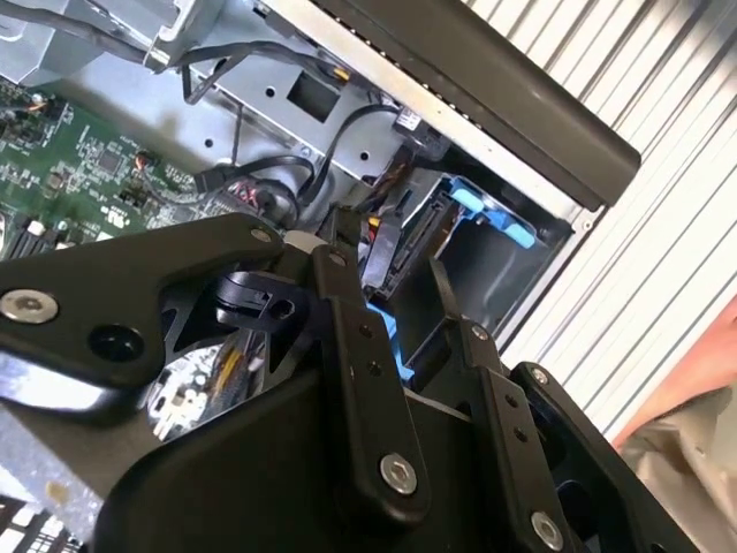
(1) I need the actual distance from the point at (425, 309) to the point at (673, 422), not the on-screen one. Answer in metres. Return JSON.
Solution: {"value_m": 0.83}
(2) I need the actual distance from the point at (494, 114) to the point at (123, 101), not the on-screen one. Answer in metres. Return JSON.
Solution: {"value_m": 0.26}
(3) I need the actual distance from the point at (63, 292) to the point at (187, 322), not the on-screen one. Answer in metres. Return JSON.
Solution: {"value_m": 0.03}
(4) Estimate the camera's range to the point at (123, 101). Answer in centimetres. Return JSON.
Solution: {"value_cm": 31}
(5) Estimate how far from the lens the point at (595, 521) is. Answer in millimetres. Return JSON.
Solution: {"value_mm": 87}
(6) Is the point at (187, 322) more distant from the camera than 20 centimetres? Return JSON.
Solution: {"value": false}
